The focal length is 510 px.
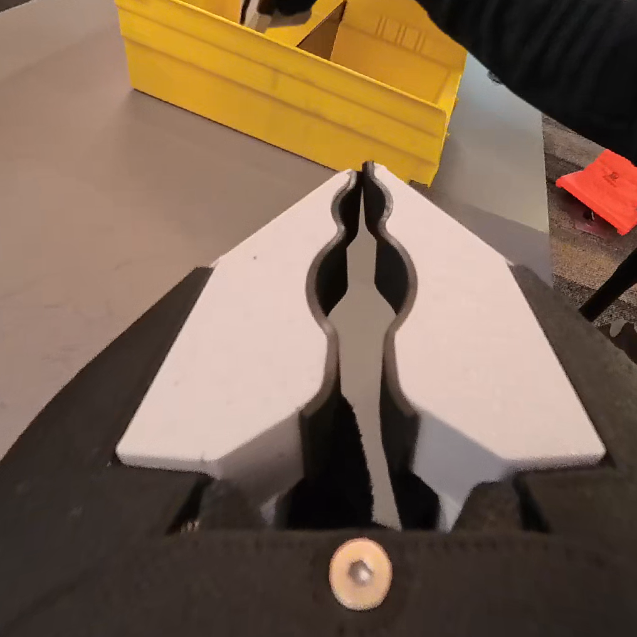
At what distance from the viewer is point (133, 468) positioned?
0.07 meters

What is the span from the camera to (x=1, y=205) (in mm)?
345

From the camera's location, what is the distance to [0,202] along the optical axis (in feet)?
1.13

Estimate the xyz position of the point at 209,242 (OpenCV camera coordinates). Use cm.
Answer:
(-7.6, -5.9, 36.6)

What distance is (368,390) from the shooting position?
326 mm

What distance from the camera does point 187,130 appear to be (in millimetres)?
429

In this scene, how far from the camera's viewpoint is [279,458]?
7.4 cm

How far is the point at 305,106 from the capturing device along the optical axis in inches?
15.45

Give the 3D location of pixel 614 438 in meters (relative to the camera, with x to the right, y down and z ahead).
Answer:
(0.039, 0.015, 0.066)

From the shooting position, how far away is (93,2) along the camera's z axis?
20.29 inches

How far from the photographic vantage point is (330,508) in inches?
11.18

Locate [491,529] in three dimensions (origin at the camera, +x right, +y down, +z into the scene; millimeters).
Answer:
(20, 22, 59)
